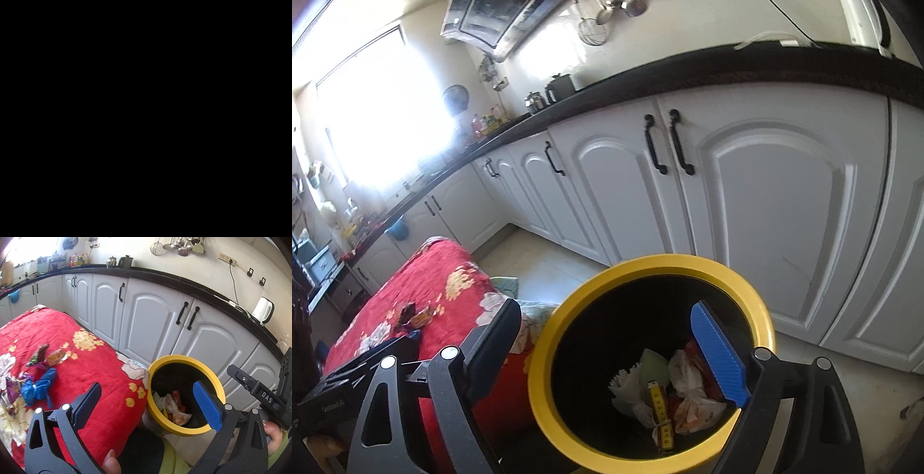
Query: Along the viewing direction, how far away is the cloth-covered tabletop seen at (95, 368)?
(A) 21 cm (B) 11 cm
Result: A
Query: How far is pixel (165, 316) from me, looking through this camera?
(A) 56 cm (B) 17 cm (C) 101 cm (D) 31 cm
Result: A
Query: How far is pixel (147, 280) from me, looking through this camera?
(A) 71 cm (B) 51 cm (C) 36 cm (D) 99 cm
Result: B
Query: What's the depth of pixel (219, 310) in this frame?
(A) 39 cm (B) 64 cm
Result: A
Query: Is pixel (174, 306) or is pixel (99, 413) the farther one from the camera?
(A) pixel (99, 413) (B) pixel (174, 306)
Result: B
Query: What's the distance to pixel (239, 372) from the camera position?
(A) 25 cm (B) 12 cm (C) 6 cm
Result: B
